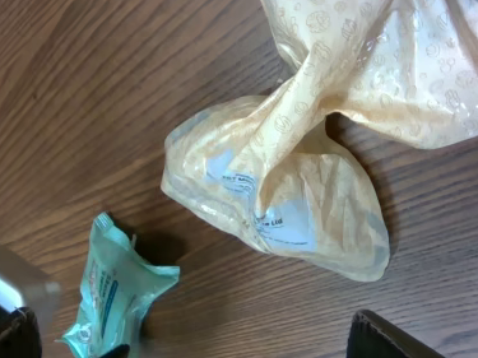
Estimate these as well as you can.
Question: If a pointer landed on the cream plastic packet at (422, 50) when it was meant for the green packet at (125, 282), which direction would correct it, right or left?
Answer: Left

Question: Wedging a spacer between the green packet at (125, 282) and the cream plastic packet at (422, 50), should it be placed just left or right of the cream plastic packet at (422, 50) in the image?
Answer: Left

